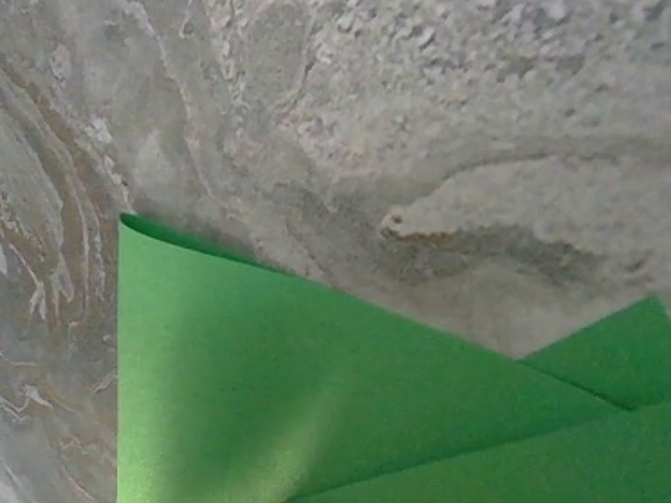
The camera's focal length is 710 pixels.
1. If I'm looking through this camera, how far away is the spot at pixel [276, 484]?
Roughly 91 millimeters
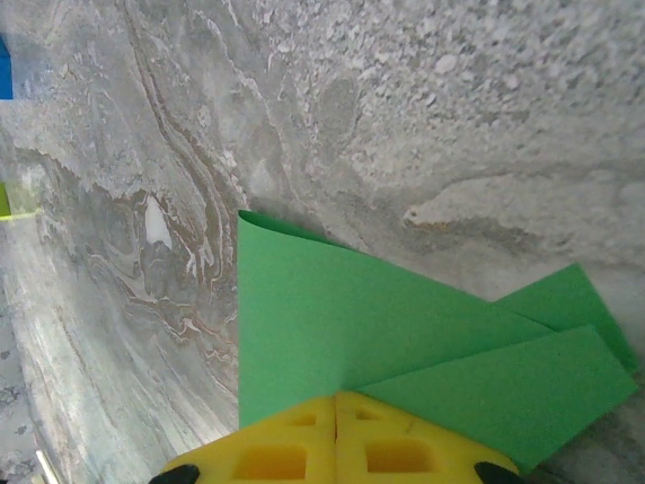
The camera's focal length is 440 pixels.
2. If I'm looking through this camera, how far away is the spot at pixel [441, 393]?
Roughly 72 millimeters
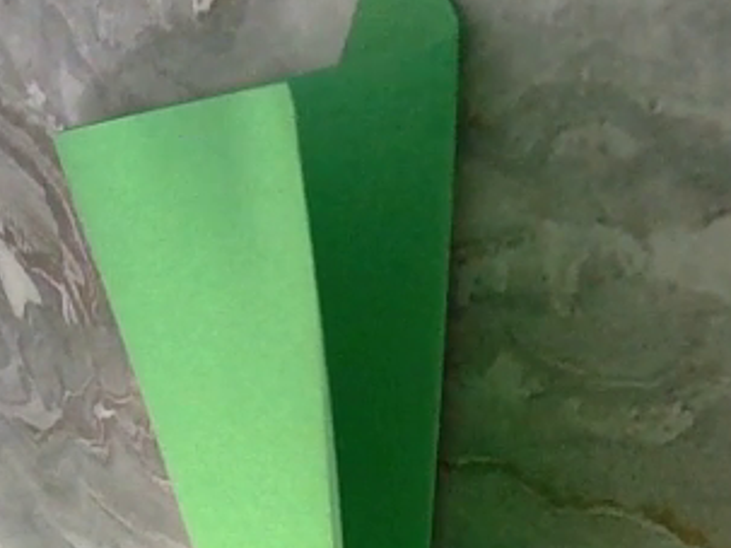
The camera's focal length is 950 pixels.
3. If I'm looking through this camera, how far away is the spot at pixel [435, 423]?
Roughly 98 millimeters
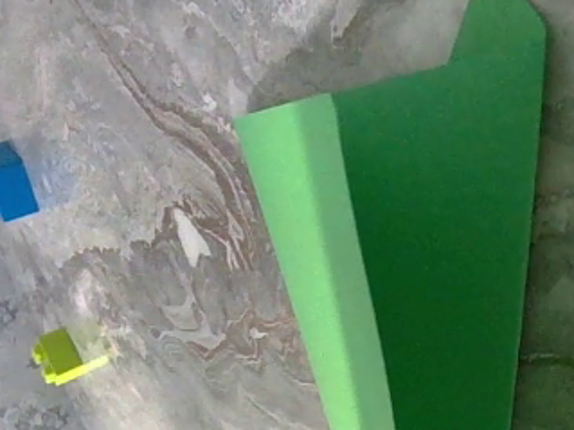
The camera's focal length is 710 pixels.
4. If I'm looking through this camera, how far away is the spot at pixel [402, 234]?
Roughly 90 millimeters
